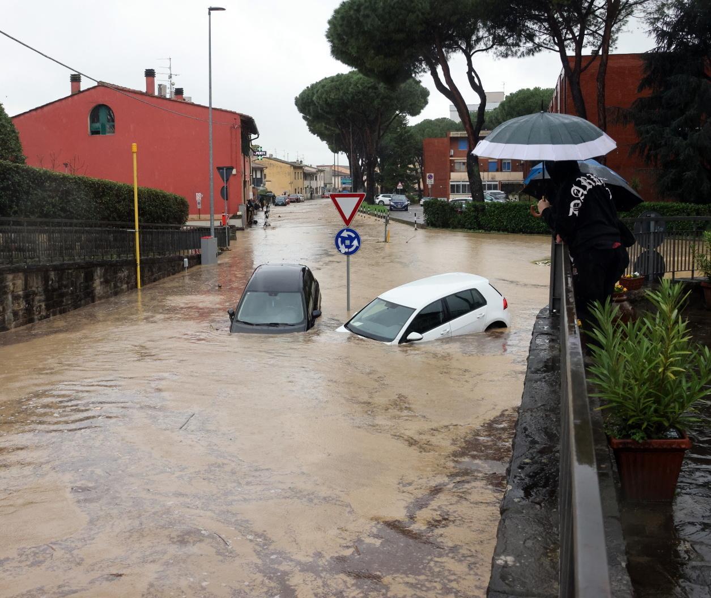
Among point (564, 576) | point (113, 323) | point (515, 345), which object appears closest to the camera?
point (564, 576)

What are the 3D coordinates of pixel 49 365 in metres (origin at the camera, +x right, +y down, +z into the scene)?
(-4.50, 0.98, 11.56)

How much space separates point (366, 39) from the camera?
1569 inches

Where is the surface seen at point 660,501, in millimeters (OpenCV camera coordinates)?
(1697, 1128, 4379)

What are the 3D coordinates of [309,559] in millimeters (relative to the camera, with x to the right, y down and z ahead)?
(-289, 1641, 4945)

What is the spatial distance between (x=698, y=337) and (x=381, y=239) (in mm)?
28833

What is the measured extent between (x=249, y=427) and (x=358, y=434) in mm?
1128

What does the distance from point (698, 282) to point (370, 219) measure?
1696 inches

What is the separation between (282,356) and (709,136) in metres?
25.7

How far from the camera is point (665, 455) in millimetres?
4215

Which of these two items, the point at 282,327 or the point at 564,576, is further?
the point at 282,327

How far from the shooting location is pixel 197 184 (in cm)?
4691

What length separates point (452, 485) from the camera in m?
6.41

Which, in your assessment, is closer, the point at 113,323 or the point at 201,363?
the point at 201,363

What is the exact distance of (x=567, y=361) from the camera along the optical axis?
339 centimetres

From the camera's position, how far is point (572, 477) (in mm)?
2238

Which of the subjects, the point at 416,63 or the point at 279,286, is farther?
the point at 416,63

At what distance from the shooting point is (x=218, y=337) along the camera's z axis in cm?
1381

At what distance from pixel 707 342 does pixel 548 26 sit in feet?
99.8

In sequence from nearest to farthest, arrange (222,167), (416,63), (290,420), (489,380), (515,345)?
(290,420), (489,380), (515,345), (222,167), (416,63)

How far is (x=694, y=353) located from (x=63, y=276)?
15.3m

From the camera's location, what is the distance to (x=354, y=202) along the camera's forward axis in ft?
54.0

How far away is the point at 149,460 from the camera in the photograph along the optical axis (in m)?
6.90
